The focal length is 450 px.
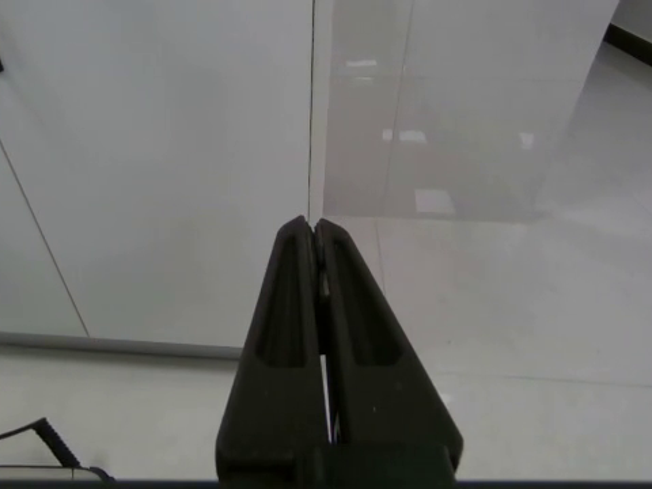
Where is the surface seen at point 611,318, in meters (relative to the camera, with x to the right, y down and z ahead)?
(0.579, 0.152, 0.966)

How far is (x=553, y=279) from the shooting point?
1040mm

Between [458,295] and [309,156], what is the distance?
0.60 meters

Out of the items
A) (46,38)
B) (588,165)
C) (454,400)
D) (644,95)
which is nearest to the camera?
(46,38)

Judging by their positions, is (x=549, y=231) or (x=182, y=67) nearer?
(x=182, y=67)

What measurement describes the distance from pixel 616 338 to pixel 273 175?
0.79 meters

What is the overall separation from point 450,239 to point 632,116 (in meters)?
0.95

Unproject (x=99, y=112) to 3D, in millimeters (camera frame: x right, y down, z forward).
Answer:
(-261, -153, 487)

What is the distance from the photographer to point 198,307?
2.263ft

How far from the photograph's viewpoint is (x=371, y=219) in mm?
1174

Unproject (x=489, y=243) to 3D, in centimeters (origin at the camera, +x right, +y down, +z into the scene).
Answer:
(38.8, 0.0, 111.2)

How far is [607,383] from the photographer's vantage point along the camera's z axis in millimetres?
851

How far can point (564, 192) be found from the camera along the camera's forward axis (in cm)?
127.0

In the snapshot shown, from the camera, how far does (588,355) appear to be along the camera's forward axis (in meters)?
0.90

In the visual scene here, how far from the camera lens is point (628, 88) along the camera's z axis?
1.74 m

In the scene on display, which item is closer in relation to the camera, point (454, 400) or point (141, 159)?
point (141, 159)

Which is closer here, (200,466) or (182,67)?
(182,67)

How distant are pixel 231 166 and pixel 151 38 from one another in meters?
0.16

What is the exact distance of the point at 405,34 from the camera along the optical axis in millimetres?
1006

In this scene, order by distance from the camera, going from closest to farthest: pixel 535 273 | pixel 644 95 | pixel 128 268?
pixel 128 268 < pixel 535 273 < pixel 644 95

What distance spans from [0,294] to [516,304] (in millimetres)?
986

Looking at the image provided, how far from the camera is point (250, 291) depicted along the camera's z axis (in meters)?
0.66

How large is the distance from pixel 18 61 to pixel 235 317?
1.463 feet
